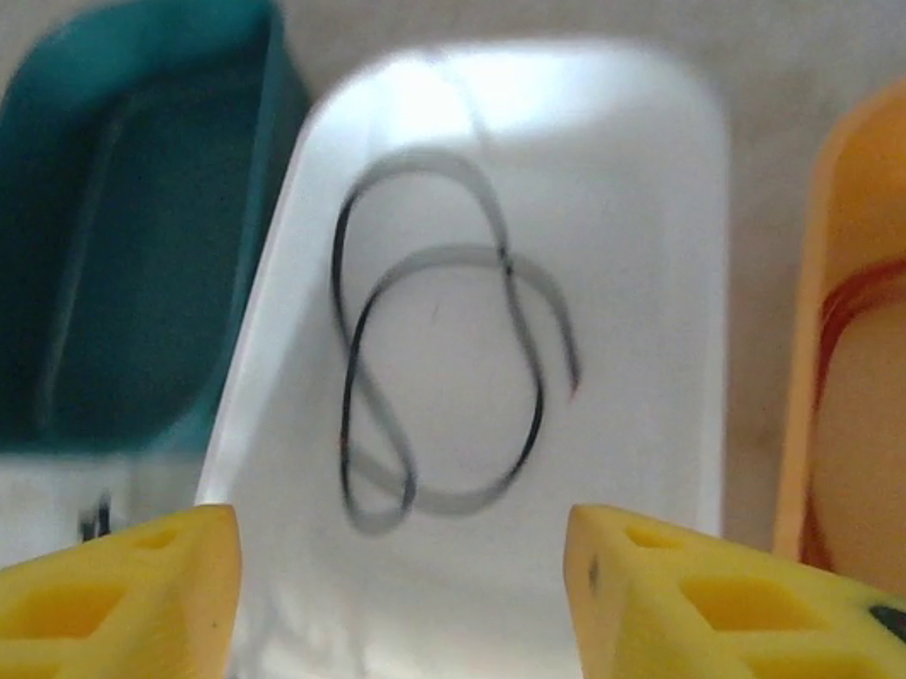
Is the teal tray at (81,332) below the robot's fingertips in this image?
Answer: No.
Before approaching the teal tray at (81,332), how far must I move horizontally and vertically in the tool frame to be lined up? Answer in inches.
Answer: 6.6 inches left / 4.2 inches down.
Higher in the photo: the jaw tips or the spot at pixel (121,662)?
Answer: The jaw tips.
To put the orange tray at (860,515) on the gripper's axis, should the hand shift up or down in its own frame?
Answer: Down.
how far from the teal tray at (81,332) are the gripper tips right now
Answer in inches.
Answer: 12.3 inches.
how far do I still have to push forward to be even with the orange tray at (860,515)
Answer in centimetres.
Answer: 9.8 centimetres.
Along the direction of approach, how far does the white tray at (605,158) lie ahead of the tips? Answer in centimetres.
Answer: 23.0 centimetres.
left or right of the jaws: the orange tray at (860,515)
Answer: Right.
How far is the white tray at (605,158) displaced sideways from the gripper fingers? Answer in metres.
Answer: 0.094 metres right.
